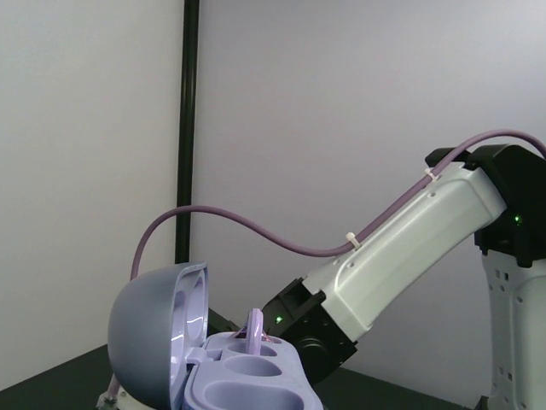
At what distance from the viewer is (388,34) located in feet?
2.400

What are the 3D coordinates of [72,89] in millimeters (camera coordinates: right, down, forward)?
(-378, -217, 670)

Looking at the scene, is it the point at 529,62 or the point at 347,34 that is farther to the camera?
the point at 347,34

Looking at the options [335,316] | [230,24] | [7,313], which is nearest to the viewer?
[335,316]

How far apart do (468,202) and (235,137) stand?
25.46 inches

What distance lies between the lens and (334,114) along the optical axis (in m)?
0.785

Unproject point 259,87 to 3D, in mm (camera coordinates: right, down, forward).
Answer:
(-32, -271, 860)

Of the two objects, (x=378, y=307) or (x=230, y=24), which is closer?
(x=378, y=307)

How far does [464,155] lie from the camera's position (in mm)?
364

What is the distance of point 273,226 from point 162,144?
33.8cm

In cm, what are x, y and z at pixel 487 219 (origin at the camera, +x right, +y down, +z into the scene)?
(18.3, 1.2, 33.0)

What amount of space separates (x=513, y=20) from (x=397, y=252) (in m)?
0.558

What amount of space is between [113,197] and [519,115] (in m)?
0.782

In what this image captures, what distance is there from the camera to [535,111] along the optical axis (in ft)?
2.092

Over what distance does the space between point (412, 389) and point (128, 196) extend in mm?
706

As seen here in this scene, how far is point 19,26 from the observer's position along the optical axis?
0.576 meters

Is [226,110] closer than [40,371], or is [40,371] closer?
[40,371]

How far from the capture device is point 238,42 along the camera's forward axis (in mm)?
879

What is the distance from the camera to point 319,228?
0.811m

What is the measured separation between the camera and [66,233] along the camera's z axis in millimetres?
693

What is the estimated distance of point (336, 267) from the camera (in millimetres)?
328

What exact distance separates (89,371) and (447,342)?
0.675 meters

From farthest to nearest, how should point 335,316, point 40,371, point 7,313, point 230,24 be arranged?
point 230,24, point 40,371, point 7,313, point 335,316
